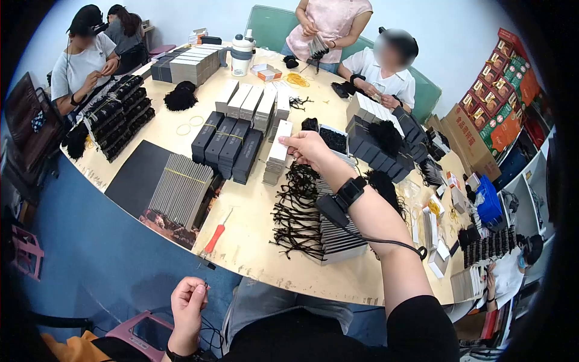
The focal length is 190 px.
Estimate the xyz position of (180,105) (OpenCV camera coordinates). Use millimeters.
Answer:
(-322, -246, 516)

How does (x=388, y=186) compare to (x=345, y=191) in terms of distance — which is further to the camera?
(x=388, y=186)

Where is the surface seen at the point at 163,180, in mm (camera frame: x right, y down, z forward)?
(-223, 1, 313)

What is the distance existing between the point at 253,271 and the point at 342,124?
1.908ft

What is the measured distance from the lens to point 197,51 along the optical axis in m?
0.581

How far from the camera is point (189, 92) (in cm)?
53.6

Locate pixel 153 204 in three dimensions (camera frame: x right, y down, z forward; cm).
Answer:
(-23.2, 4.5, 28.9)

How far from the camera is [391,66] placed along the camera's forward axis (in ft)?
2.554

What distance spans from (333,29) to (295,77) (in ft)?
1.339

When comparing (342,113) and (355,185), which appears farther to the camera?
(342,113)

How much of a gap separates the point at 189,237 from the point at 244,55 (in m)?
0.679

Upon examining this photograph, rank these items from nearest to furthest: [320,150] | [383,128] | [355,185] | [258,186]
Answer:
[355,185] → [320,150] → [258,186] → [383,128]

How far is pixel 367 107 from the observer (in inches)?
23.16

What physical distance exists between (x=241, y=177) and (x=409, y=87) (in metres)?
1.129

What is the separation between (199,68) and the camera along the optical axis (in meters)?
0.545

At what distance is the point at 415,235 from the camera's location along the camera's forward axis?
0.459m

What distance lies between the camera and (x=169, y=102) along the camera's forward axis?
504 mm

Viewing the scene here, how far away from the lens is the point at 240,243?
0.357 m

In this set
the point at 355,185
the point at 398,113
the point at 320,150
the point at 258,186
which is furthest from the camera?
the point at 398,113

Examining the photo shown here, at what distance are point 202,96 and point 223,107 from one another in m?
0.230

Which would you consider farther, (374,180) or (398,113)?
(398,113)

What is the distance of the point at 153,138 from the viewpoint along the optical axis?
434mm

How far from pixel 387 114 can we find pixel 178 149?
73.7cm
